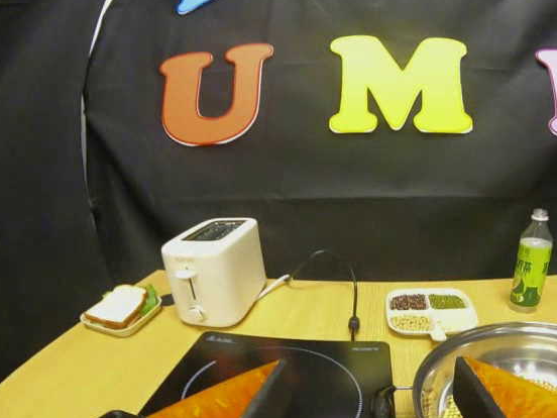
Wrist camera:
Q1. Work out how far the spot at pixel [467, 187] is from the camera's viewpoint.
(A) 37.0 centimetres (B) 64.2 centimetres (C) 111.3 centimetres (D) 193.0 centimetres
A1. (B)

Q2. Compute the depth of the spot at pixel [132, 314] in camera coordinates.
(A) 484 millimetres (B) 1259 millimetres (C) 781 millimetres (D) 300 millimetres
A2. (A)

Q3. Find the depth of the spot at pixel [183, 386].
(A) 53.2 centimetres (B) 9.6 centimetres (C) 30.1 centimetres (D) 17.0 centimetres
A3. (C)

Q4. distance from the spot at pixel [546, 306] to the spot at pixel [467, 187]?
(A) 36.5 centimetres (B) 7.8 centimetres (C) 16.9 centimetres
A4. (A)

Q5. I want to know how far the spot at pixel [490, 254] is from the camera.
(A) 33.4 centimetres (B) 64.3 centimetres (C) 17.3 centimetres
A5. (B)

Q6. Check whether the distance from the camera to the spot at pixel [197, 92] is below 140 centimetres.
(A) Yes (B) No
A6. (A)

